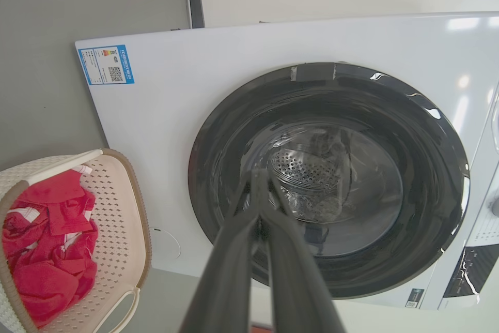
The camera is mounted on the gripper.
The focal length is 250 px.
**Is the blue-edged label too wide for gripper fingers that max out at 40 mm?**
Yes

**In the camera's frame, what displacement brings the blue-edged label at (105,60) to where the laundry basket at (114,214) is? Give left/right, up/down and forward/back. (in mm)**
Right by 6 mm, down by 311 mm, forward by 25 mm

